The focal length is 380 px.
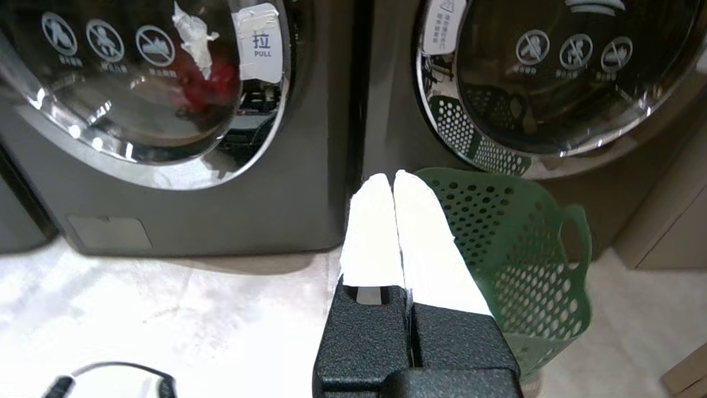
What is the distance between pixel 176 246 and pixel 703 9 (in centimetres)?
110.8

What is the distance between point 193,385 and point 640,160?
1002 mm

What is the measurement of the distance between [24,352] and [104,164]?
1.382 feet

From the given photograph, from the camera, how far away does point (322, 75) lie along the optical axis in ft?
2.22

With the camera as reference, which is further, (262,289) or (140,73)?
(262,289)

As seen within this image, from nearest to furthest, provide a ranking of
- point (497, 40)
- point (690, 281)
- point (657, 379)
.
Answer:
point (497, 40) → point (657, 379) → point (690, 281)

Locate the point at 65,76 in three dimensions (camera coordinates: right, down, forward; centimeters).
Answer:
(-48.9, -20.8, 65.1)

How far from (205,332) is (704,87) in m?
1.07

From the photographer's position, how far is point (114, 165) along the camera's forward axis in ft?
2.32

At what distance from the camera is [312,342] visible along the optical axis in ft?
2.67

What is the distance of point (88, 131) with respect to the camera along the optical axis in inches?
27.45

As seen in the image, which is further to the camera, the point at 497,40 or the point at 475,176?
the point at 475,176

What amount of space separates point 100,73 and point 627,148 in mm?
976

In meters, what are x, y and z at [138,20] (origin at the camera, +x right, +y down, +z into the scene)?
(-0.337, -0.279, 0.601)

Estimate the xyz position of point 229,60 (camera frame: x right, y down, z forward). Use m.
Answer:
(-0.210, -0.235, 0.649)

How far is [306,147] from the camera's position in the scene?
0.77 metres

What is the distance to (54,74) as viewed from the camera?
0.65 m

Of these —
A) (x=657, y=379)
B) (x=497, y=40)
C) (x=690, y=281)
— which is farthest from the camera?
(x=690, y=281)

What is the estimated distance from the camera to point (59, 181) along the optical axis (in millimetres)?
783

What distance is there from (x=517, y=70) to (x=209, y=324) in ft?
2.59

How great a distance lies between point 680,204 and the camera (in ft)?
2.83

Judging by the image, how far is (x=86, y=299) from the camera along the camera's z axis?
2.822 feet
